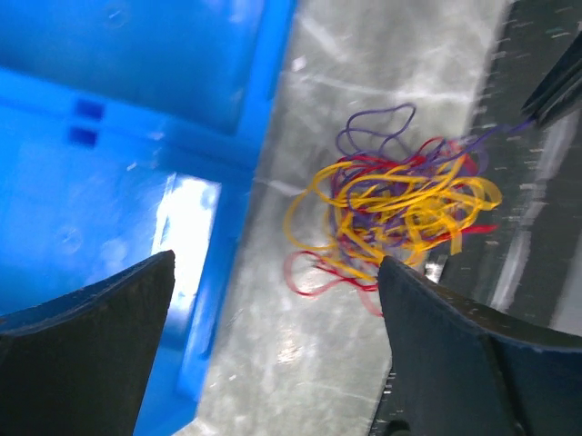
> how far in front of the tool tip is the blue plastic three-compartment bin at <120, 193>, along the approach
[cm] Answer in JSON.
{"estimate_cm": 8.6}
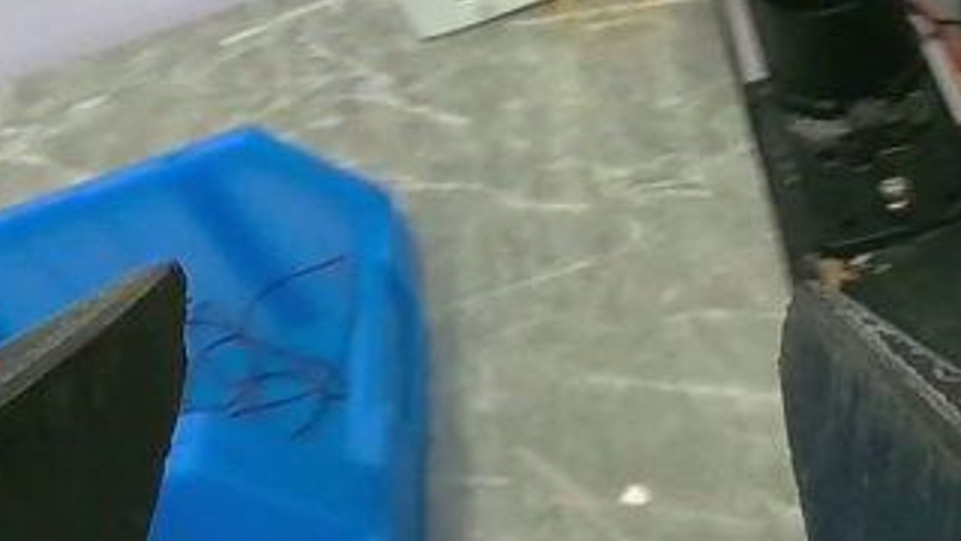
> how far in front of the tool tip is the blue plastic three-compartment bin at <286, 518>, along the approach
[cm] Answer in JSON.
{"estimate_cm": 6.9}
